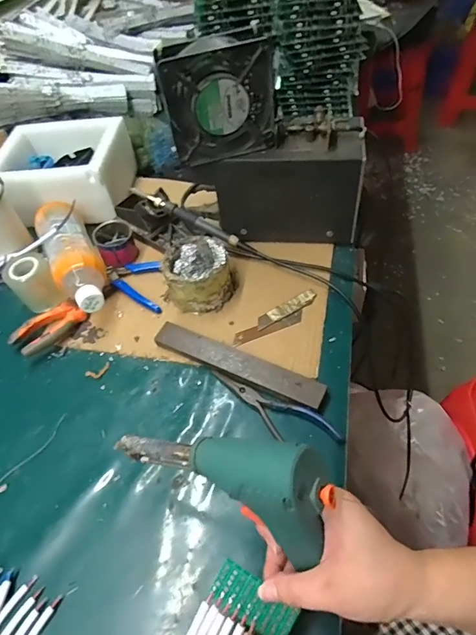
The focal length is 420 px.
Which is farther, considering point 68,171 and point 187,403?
point 68,171

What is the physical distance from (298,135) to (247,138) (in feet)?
0.226

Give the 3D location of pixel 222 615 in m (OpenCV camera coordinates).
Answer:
(-0.011, 0.213, 0.303)

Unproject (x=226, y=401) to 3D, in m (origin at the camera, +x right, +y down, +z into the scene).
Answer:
(-0.013, 0.092, 0.463)

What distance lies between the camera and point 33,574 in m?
0.375

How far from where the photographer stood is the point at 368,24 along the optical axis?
1.357 metres

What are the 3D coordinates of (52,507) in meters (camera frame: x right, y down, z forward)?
(-0.181, 0.186, 0.413)

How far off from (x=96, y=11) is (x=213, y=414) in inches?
49.18

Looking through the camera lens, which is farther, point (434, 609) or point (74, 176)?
point (74, 176)

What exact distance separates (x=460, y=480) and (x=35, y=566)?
1.982 ft

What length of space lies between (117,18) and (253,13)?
60.8cm

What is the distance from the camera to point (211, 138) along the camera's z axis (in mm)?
489

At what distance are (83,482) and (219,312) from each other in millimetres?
246

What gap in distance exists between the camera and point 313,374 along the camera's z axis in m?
0.469

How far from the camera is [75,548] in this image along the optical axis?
1.269 ft

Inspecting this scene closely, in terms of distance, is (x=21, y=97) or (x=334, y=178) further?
(x=21, y=97)

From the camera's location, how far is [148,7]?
1177mm

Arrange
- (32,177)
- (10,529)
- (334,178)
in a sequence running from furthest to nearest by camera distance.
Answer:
(32,177), (334,178), (10,529)

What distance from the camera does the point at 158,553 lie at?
381 millimetres

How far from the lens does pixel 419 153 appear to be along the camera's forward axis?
1956mm

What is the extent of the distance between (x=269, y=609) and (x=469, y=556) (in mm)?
152

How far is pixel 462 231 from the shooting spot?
5.163 feet

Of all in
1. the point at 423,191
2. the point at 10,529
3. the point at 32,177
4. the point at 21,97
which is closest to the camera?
the point at 10,529
